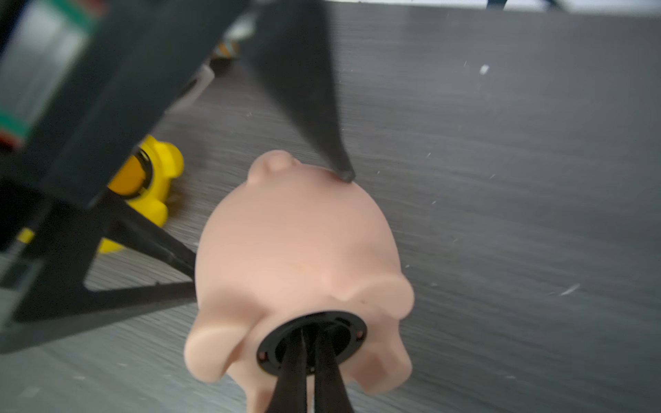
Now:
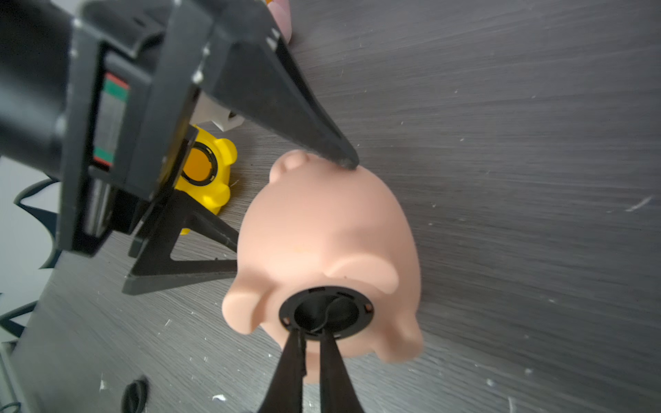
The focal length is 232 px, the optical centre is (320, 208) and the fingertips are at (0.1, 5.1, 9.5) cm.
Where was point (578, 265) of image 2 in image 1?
[531, 343]
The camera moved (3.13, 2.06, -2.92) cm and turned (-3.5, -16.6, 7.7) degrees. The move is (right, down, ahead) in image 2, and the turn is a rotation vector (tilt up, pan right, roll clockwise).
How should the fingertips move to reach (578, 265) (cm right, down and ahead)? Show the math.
Match in image 1: (531, 343)
Lens distortion: small
Without the rotation = (531, 343) rotated by (3.5, 16.6, -7.7) degrees = (716, 332)
Parallax in x = 716 − 578 = 138 px
Pixels from centre = 716 − 320 = 396 px
Depth = (focal length × move right − pixels from centre × move ahead) ÷ parallax = (232 × 3.13 − 396 × (-2.92)) ÷ 138 = (726.16 − (-1156.32)) ÷ 138 = 1882.48 ÷ 138 = 13.6 cm
Right of the camera ≈ 15.3 cm
Down from the camera ≈ 3.2 cm
From the fingertips = (right, down, depth) − fingertips = (15.3, 3.2, 13.6) − (0.1, 5.1, 9.5) = (15.2, -1.9, 4.1) cm
Between the fingers? no
